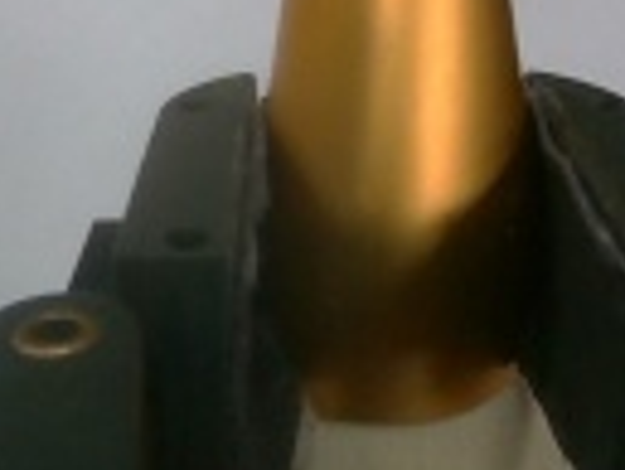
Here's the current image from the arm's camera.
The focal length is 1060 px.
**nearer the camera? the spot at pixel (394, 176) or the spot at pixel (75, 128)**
Out of the spot at pixel (394, 176) and the spot at pixel (75, 128), closest to the camera is the spot at pixel (394, 176).

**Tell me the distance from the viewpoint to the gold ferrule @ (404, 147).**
The camera depth at the gold ferrule @ (404, 147) is 3.1in.

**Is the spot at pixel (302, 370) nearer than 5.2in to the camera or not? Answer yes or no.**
yes

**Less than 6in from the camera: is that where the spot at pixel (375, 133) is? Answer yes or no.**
yes

